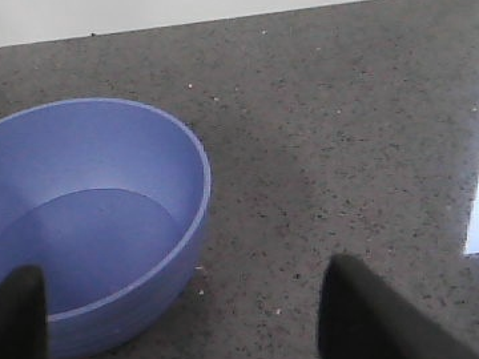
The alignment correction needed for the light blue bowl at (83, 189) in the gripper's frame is 2.4 inches left and 4.0 inches down.
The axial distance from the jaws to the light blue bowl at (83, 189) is 10.3 inches.
